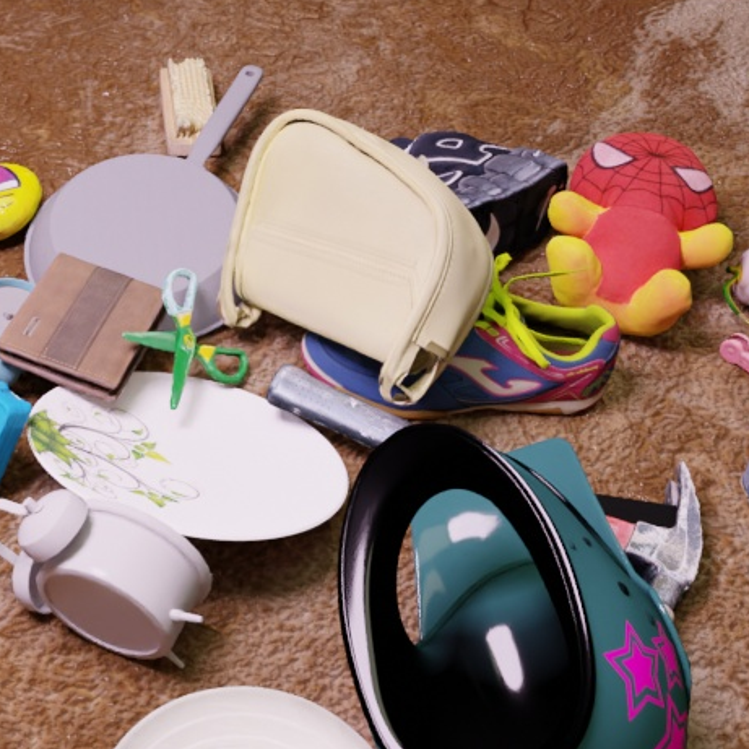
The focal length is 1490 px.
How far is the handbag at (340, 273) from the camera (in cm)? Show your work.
Edges: (238, 193), (481, 309)
Actual size across the line of sight ≈ 20.5 cm
Apparent size = √((481 − 238)² + (309 − 193)²) = 269 px
Depth = focal length × actual size ÷ apparent size = 1490 × 20.5 ÷ 269 = 113.6 cm
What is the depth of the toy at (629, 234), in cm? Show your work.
Edges: (639, 132), (639, 337)
Actual size across the line of sight ≈ 17.3 cm
Apparent size = 337 − 132 = 205 px
Depth = focal length × actual size ÷ apparent size = 1490 × 17.3 ÷ 205 = 125.7 cm
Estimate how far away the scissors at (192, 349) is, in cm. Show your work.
Edges: (169, 272), (241, 385)
Actual size across the line of sight ≈ 10.1 cm
Apparent size = √((241 − 169)² + (385 − 272)²) = 134 px
Depth = focal length × actual size ÷ apparent size = 1490 × 10.1 ÷ 134 = 112.3 cm
